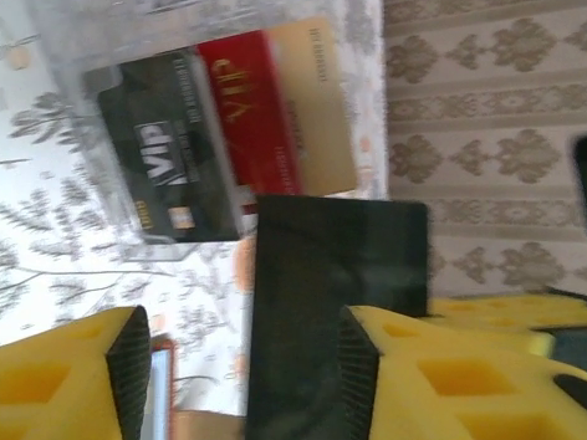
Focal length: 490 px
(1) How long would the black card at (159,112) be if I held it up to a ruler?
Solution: 88 millimetres
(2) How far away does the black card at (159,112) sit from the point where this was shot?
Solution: 208 millimetres
